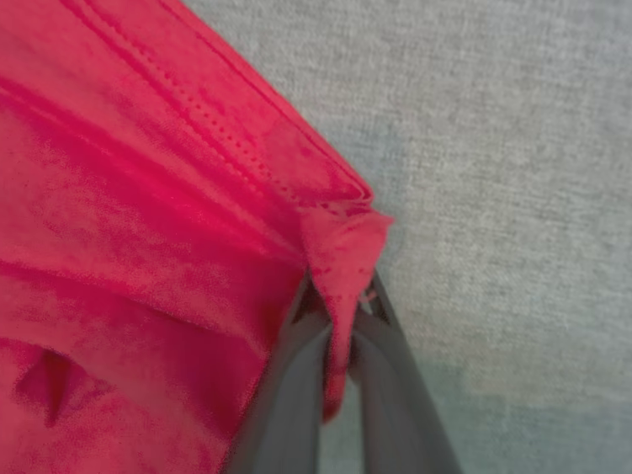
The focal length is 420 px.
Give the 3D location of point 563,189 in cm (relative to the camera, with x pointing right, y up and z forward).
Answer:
(5.8, 1.1, 9.4)

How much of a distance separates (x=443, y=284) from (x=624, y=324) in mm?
46

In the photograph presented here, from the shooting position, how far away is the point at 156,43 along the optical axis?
0.091 m

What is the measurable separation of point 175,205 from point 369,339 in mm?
54

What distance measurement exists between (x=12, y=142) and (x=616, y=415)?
6.32 inches

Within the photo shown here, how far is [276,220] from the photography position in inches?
3.75

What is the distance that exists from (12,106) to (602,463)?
169 millimetres

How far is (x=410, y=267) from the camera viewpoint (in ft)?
0.320

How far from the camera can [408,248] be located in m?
0.097

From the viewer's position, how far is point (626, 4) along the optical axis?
8.9 cm

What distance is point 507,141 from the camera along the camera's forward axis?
0.093 m

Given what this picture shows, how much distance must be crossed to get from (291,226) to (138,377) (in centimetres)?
5.1

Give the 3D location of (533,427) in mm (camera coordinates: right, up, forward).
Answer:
(54, -47, 102)

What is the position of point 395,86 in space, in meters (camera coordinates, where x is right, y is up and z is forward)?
(0.018, 0.034, 0.093)

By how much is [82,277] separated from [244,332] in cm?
4.0

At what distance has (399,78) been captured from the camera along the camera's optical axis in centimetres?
9.2

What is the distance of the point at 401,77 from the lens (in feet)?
0.303

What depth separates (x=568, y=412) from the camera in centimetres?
10.1
